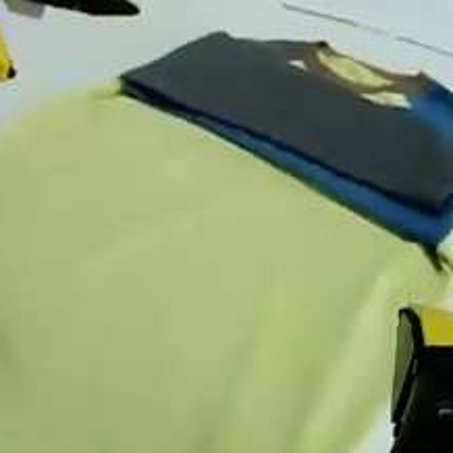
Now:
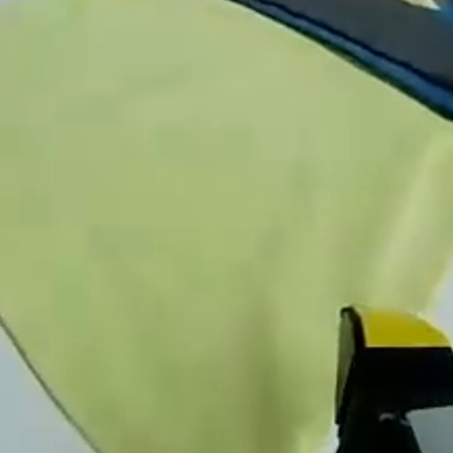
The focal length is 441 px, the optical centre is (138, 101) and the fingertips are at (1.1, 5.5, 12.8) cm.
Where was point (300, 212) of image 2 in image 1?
[248, 359]
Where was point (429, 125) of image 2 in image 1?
[386, 251]
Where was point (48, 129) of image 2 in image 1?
[21, 282]
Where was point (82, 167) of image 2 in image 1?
[52, 320]
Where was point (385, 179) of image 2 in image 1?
[334, 318]
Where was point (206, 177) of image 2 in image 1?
[163, 327]
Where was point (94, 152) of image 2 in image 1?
[62, 305]
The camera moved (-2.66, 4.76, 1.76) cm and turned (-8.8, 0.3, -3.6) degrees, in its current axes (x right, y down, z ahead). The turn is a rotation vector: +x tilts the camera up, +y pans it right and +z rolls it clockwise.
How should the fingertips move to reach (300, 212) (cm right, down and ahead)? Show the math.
Match in image 1: (248, 359)
Lens distortion: significant, but it mostly cancels in the depth
Corrected for the turn = (248, 359) rotated by (8.8, -0.3, 3.6) degrees = (224, 280)
Shift in x = 224 - 300 = -76 px
Pixels from centre = 224 - 138 = 86 px
Depth = (focal length · move right - pixels from centre · move ahead) / shift = (441 · (-2.66) - 86 · 1.76) / (-76) = (-1173.06 - 151.36) / (-76) = -1324.42 / (-76) = 17.4 cm
Right of the camera ≈ 6.8 cm
Down from the camera ≈ 4.7 cm
Offset = (right, down, depth) - fingertips = (6.8, 4.7, 17.4) - (1.1, 5.5, 12.8) = (5.7, -0.8, 4.6) cm
Between the fingers? no
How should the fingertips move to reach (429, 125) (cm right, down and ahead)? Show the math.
Match in image 1: (386, 251)
Lens distortion: too large to triangulate
Depth ≈ 20.7 cm
Right of the camera ≈ 16.2 cm
Down from the camera ≈ 1.3 cm
Offset = (right, down, depth) - fingertips = (16.2, 1.3, 20.7) - (1.1, 5.5, 12.8) = (15.1, -4.2, 7.9) cm
Between the fingers? no
